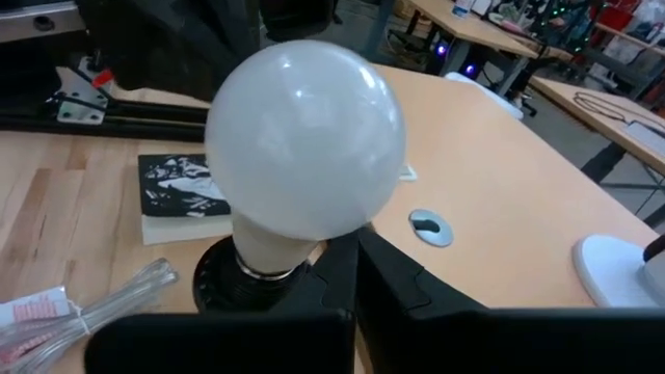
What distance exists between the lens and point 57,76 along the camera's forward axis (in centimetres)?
15.1

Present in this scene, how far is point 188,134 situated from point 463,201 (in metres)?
0.48

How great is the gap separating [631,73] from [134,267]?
21.329 ft

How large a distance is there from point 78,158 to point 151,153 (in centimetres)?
8.4

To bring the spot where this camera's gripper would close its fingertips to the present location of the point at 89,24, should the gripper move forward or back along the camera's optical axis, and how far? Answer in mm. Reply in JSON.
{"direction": "forward", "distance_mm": 20}

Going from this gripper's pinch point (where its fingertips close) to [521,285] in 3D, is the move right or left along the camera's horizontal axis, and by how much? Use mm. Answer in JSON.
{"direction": "right", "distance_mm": 270}

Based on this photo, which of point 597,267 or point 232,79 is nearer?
point 232,79

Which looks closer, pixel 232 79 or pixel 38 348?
pixel 232 79

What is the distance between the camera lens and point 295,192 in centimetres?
9.0

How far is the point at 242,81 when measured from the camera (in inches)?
3.59

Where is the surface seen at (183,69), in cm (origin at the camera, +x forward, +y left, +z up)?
(14.0, 6.2, 4.8)

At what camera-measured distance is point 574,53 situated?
324.3 centimetres

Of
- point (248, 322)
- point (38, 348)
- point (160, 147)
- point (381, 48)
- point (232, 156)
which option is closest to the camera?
point (248, 322)

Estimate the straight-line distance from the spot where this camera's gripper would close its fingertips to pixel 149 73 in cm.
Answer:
12.1

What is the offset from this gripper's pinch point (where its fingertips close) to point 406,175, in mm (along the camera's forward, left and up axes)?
(511, -128, 37)

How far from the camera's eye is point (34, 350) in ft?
0.87

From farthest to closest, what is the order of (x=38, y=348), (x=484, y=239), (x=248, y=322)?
(x=484, y=239) > (x=38, y=348) > (x=248, y=322)

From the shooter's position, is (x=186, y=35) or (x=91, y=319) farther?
(x=91, y=319)

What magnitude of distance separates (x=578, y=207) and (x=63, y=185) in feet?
3.06

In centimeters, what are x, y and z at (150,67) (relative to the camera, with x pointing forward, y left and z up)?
(14.8, 8.0, 5.2)

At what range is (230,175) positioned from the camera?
0.305 feet

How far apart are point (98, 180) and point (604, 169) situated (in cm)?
177.4

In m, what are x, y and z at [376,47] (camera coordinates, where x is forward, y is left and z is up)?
(3.473, -0.468, 1.419)

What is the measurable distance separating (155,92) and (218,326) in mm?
653

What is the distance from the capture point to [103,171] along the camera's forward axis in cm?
42.4

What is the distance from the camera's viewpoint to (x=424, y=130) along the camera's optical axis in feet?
2.63

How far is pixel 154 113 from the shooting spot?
1.684 ft
